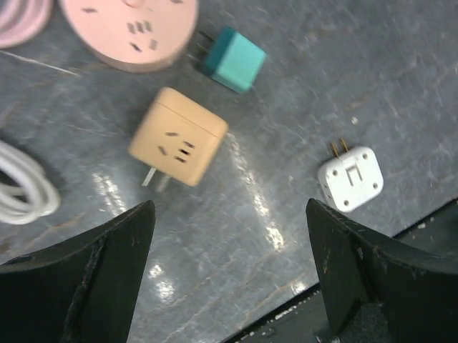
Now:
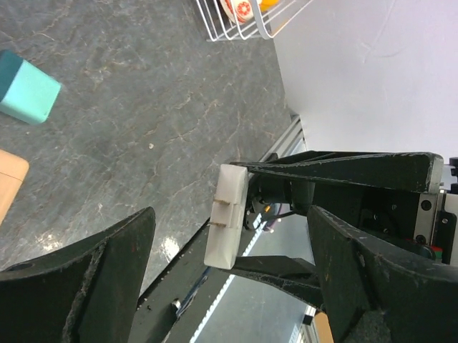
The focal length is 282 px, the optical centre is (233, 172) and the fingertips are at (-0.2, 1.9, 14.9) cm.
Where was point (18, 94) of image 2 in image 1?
[230, 64]
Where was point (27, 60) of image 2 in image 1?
[241, 33]
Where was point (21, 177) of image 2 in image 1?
[220, 137]
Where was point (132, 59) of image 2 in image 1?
[344, 21]
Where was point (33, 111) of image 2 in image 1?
[240, 79]
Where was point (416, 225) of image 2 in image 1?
out of view
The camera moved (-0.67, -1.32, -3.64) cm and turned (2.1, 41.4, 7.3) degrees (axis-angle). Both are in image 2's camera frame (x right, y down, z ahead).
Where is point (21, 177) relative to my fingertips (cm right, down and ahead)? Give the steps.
Same point in image 1: (220, 137)
Lens distortion: small
With the camera's turn undone = (220, 137) rotated by (-2.1, -41.4, -7.3) degrees = (-45, 156)
Parallax in x = -45 − 21 = -66 px
Pixels from centre = -45 − 233 = -278 px
Depth = (focal length × move right − pixels from centre × move ahead) ÷ parallax = (282 × (-0.67) − (-278) × (-3.64)) ÷ (-66) = (-188.94 − 1011.92) ÷ (-66) = -1200.86 ÷ (-66) = 18.2 cm
Right of the camera ≈ -13.9 cm
Down from the camera ≈ 0.3 cm
From the fingertips = (right, down, depth) − fingertips = (-13.9, 0.3, 18.2) − (-0.2, 1.9, 14.9) = (-13.7, -1.6, 3.3) cm
Between the fingers? no
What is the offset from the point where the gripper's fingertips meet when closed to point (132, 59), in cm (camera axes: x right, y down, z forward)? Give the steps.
Same point in image 1: (344, 21)
Lens distortion: small
With the camera's turn undone = (344, 21) rotated by (-2.1, -41.4, -7.3) degrees = (111, 33)
Parallax in y = 33 − 59 = -26 px
Pixels from centre = 33 − 172 = -139 px
Depth = (focal length × move down − pixels from centre × move ahead) ÷ parallax = (282 × (-1.32) − (-139) × (-3.64)) ÷ (-26) = (-372.24 − 505.96) ÷ (-26) = -878.2 ÷ (-26) = 33.8 cm
Right of the camera ≈ -12.2 cm
Down from the camera ≈ -13.7 cm
From the fingertips = (right, down, depth) − fingertips = (-12.2, -13.7, 33.8) − (-0.2, 1.9, 14.9) = (-12.0, -15.6, 18.9) cm
Between the fingers? no
